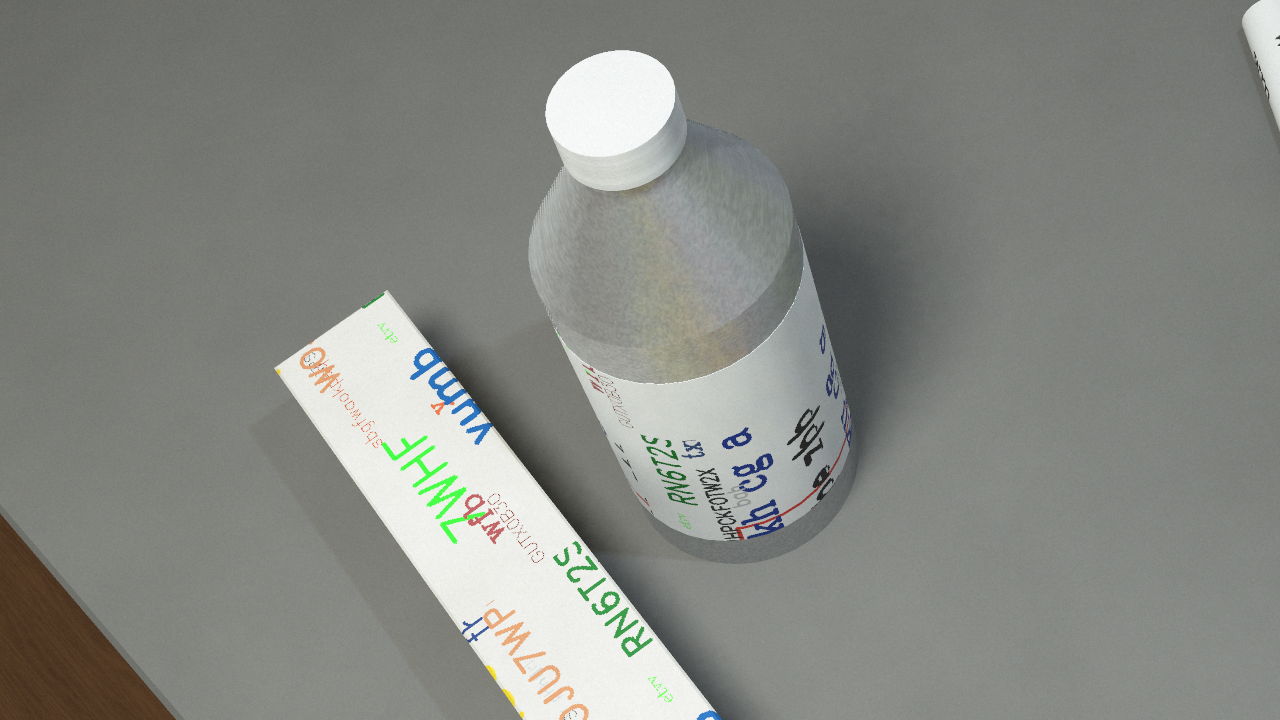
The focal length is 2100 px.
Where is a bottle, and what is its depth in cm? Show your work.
Location: (690, 316)
Edge pixels: (561, 341), (810, 269)
Apparent span = √((810 - 561)² + (341 - 269)²) = 259 px
Real span ≈ 6.4 cm
Depth = focal length · real span / apparent span = 2100 · 6.4 / 259 = 51.9 cm
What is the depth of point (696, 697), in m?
0.527
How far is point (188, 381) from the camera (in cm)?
67.1
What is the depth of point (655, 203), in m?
0.480
